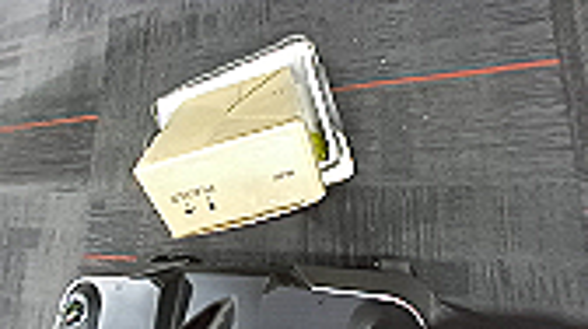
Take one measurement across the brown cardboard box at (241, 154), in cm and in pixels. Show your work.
Actual size ≈ 24.9 cm
Edge pixels: (146, 186), (305, 133)
Size in the image = √((305 − 146)² + (186 − 133)²) = 168 px
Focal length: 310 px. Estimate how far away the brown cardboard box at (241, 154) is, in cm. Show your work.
Depth = focal length × actual size ÷ size in the image = 310 × 24.9 ÷ 168 = 45.9 cm
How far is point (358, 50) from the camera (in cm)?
75.9
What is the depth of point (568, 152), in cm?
58.3
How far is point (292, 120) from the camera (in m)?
0.421
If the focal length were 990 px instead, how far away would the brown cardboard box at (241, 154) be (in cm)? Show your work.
Depth = focal length × actual size ÷ size in the image = 990 × 24.9 ÷ 168 = 146.7 cm
